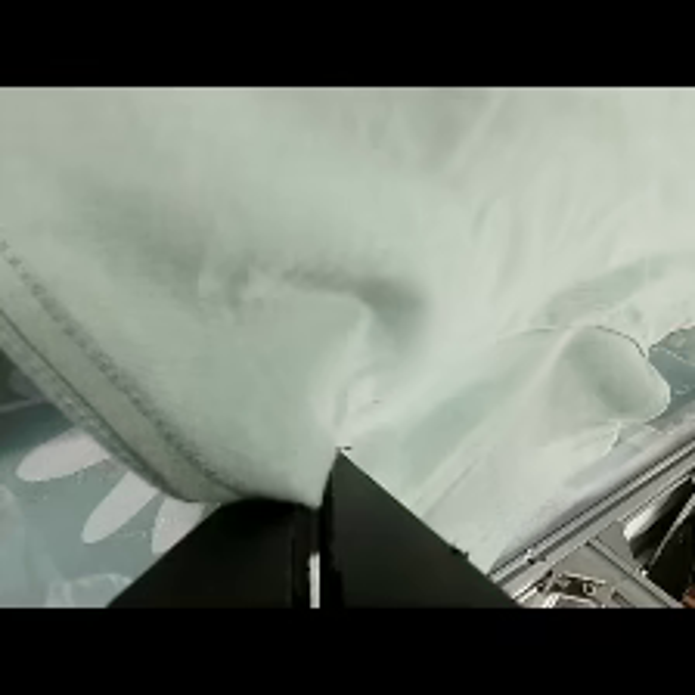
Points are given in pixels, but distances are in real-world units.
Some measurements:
[INFO] dist the spot at (640,476) to the spot at (668,442): 29mm
[INFO] the spot at (650,482) range from camera: 488mm
[INFO] the spot at (606,547) depth from viewpoint: 434mm
[INFO] distance from camera to the spot at (640,476): 482mm
[INFO] farther from camera (the spot at (668,442) vs the spot at (563,584)): the spot at (668,442)
